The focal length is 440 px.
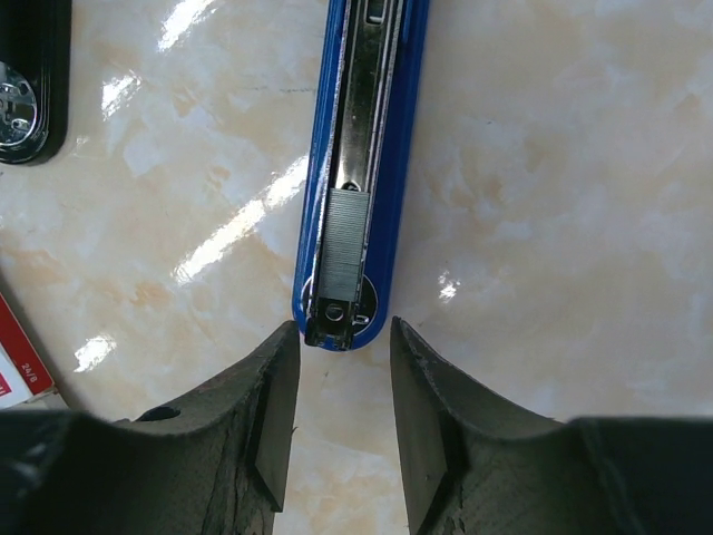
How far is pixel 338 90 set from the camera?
128 mm

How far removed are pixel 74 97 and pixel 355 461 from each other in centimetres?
18.3

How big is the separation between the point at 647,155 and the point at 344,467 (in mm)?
170

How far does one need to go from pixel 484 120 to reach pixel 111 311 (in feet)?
0.54

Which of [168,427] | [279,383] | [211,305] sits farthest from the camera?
[211,305]

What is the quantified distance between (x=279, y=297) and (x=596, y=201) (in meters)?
0.12

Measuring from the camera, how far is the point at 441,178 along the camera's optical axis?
0.520ft

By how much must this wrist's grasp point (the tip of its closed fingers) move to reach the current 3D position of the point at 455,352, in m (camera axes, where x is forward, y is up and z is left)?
(0.025, -0.012, -0.043)

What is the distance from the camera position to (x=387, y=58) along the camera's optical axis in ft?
0.41

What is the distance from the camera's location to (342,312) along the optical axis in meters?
0.14

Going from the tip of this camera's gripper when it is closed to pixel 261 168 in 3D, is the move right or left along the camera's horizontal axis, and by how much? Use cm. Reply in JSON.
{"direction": "left", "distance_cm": 3.2}

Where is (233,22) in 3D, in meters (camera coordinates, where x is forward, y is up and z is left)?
(0.151, 0.086, 0.043)

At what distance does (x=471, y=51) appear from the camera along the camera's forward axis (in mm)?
148

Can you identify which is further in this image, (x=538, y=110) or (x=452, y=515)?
(x=538, y=110)

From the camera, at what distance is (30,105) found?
153mm

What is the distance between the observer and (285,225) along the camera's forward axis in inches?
6.55

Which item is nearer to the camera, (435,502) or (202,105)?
(435,502)

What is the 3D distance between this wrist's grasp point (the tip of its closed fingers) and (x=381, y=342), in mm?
31

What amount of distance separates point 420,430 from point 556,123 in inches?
4.71

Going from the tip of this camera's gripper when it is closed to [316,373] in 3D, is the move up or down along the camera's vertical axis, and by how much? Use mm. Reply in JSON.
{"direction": "down", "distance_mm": 22}

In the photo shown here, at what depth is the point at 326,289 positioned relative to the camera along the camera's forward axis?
14.1 cm

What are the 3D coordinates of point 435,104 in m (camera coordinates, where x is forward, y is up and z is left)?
(0.153, 0.059, -0.028)

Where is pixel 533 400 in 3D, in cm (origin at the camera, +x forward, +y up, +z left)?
(17.7, -5.3, -7.2)

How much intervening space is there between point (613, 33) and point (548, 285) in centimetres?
8.8

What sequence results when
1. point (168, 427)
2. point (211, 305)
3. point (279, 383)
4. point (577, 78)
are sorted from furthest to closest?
point (211, 305), point (577, 78), point (279, 383), point (168, 427)

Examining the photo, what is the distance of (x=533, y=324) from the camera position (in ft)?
0.56

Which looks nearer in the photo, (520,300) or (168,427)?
(168,427)
